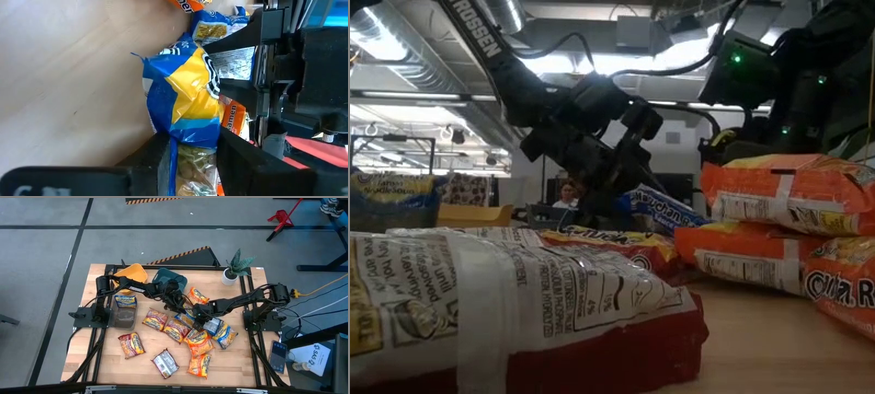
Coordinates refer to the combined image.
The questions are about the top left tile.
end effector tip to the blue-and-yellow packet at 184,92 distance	1.5 in
